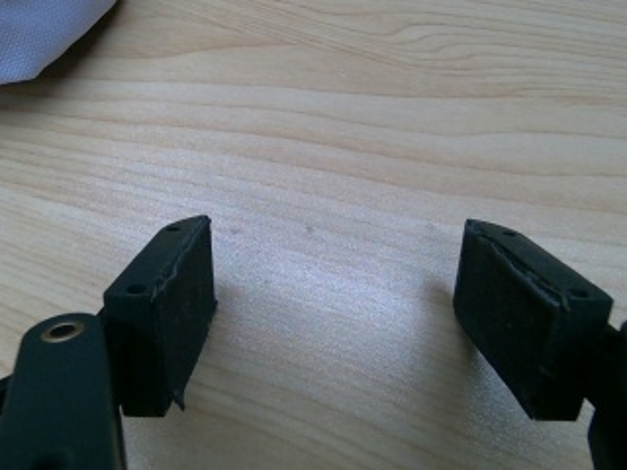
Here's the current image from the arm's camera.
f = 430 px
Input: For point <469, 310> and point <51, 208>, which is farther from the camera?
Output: point <51, 208>
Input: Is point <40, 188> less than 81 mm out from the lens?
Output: no
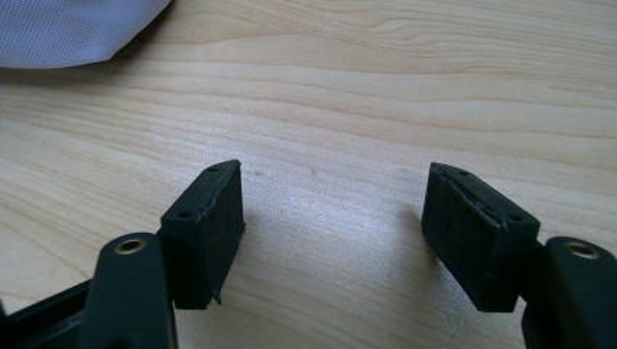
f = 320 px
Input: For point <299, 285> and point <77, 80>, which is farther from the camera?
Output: point <77, 80>
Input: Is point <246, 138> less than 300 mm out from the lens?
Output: yes
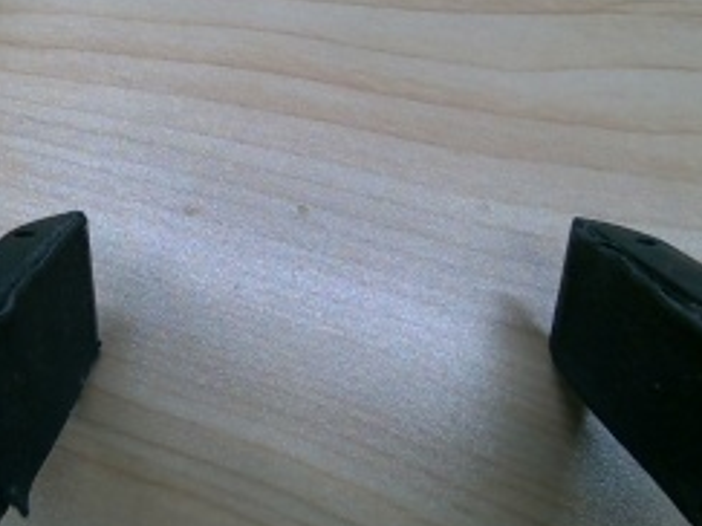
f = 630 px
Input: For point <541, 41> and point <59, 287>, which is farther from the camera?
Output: point <541, 41>
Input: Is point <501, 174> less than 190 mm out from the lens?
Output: yes
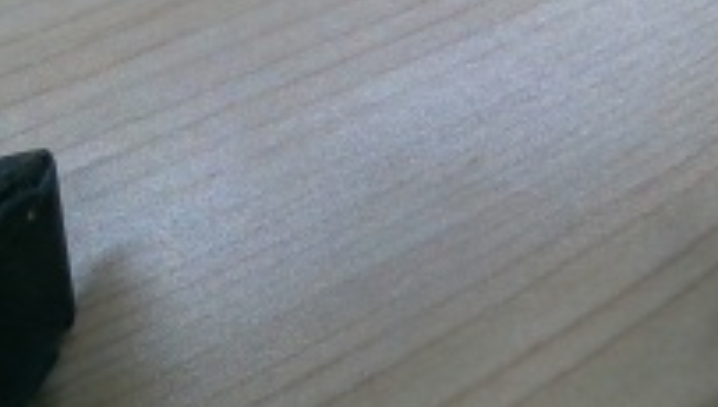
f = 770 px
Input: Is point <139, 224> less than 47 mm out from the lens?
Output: no
